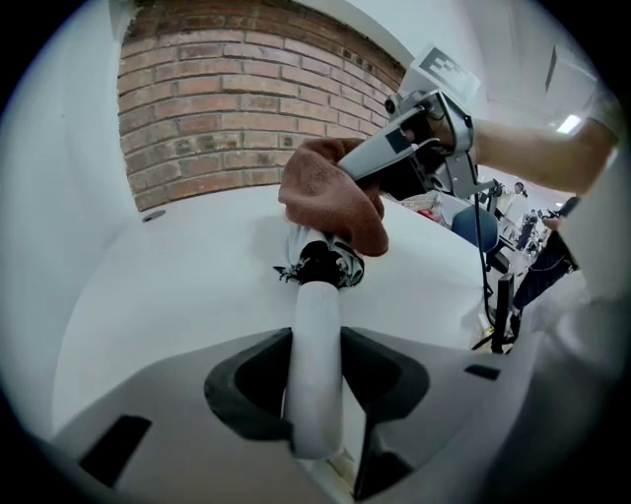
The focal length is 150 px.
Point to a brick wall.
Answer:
(228, 99)

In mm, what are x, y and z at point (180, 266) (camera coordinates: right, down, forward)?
(-178, 17, 157)

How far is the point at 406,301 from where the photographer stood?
0.15 m

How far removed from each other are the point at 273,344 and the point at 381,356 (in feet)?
0.19

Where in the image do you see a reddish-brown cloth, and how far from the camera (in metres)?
(330, 202), 0.123 metres

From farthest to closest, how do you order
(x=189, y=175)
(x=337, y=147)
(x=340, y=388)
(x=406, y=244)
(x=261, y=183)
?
(x=261, y=183)
(x=189, y=175)
(x=406, y=244)
(x=337, y=147)
(x=340, y=388)

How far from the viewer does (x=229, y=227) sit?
24.1 cm

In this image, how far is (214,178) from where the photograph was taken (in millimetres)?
384

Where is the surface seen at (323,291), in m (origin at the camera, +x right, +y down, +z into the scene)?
(0.005, 0.028, 0.106)

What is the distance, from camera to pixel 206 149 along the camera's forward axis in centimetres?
32.4

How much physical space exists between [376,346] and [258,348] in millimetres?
63

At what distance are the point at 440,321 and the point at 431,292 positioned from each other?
41mm

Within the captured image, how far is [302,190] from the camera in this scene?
13.8 centimetres

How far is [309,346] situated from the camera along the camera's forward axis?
0.272ft

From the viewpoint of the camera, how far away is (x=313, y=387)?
0.07 meters

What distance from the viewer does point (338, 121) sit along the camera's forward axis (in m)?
0.48

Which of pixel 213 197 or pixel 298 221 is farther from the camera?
pixel 213 197

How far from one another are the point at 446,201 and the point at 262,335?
2.01 m

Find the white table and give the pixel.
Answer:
(177, 286)

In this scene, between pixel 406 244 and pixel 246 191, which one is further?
pixel 246 191
